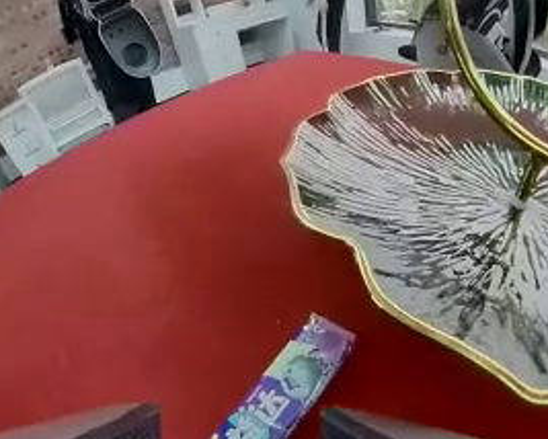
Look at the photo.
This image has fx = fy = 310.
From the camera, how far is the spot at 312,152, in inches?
6.5
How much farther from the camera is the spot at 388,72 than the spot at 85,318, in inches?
9.0
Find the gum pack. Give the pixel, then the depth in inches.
271,407, 4.0 in
